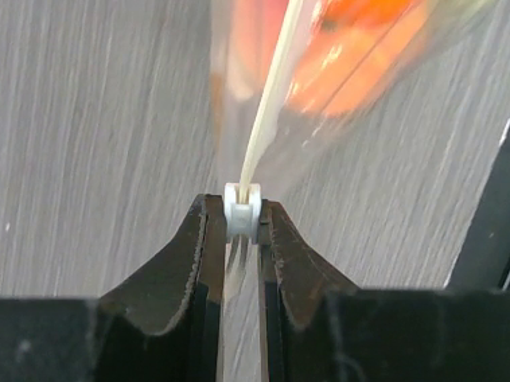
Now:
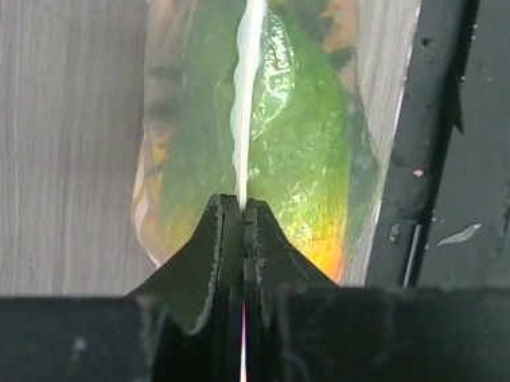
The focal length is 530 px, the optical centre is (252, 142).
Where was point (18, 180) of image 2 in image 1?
[112, 31]
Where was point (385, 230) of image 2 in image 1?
out of view
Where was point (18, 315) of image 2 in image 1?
on the gripper
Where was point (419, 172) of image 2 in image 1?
out of view
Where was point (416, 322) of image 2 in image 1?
on the gripper
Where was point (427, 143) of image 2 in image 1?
out of view
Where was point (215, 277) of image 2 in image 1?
on the gripper
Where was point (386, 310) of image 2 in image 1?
on the gripper
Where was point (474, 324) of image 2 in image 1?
on the gripper
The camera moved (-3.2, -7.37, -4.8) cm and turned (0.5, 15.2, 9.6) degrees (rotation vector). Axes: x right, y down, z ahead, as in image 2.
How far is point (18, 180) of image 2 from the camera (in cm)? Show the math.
Match in image 1: (112, 31)
Lens distortion: small
Without the rotation = (112, 31) rotated by (-0.5, -15.2, -9.6) degrees = (-72, 63)
Shift in y = 63 - 180 = -117 px
Pixels from centre = 63 - 142 = -79 px
Depth = (focal length * move down - pixels from centre * move ahead) / shift = (530 * (-7.37) - (-79) * (-4.8)) / (-117) = (-3906.1 - 379.2) / (-117) = -4285.3 / (-117) = 36.6 cm
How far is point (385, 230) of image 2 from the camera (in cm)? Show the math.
Match in image 1: out of view, so can't triangulate
Estimated depth ~ 41.1 cm
